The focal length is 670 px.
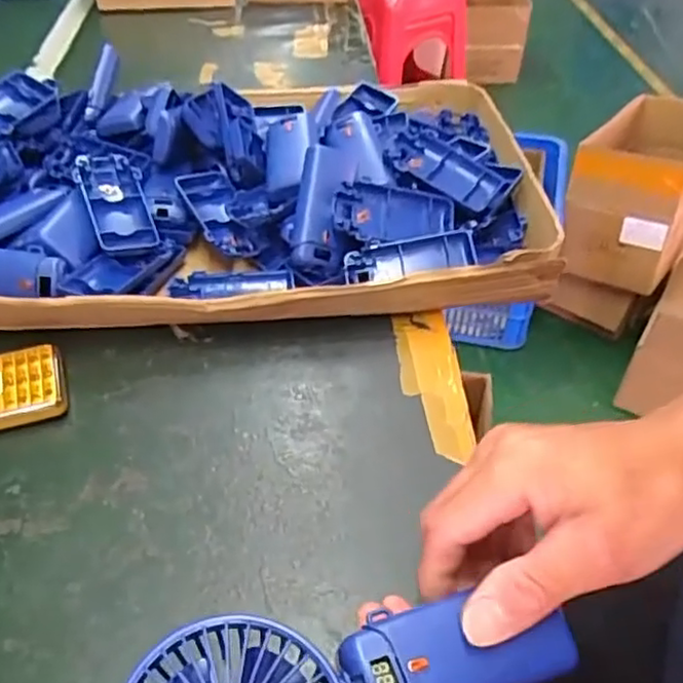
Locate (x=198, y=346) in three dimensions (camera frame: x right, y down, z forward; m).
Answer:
(-0.102, 0.004, 0.477)

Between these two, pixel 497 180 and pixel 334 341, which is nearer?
pixel 334 341

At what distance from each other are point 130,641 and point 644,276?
4.417ft

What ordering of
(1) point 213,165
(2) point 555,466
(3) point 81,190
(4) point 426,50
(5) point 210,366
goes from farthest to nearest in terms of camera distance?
(4) point 426,50 > (1) point 213,165 > (3) point 81,190 > (5) point 210,366 > (2) point 555,466

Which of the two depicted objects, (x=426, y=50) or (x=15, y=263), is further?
(x=426, y=50)

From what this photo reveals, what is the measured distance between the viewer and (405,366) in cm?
46.0

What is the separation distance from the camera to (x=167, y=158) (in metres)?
0.57

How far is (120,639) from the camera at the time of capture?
321 mm

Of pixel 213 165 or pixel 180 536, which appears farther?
pixel 213 165

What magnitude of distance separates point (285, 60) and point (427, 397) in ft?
2.10

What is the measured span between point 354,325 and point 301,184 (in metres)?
0.12

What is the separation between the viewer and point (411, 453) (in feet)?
1.34

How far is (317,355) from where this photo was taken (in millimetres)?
467

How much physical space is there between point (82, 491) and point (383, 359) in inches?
8.39

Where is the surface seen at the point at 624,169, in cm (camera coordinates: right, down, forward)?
(54.6, -32.7, 137.1)

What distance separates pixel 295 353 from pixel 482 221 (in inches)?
7.51

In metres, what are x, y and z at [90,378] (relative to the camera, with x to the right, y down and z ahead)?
(-0.173, 0.026, 0.454)

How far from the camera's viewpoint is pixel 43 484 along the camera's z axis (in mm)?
391

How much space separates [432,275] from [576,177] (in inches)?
40.30

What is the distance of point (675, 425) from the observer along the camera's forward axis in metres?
0.30

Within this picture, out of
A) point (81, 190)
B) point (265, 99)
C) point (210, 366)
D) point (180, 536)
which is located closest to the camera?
point (180, 536)

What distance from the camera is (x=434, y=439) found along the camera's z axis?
1.368 ft

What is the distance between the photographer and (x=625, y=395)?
1.34 metres
